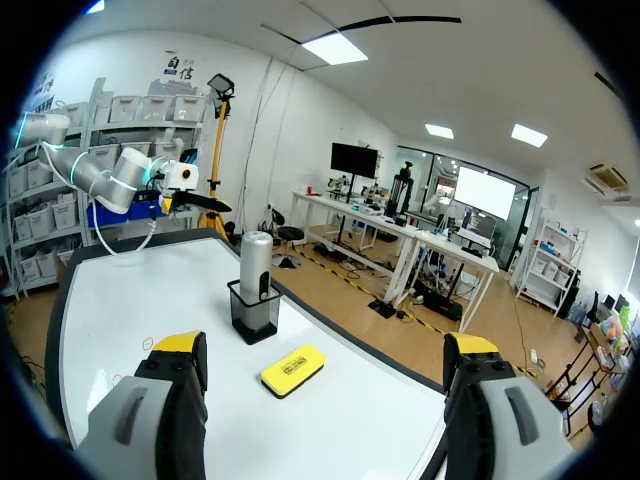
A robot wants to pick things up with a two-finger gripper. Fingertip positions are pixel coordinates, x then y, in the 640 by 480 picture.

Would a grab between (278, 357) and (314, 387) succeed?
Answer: Yes

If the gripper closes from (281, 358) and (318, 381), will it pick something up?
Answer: Yes

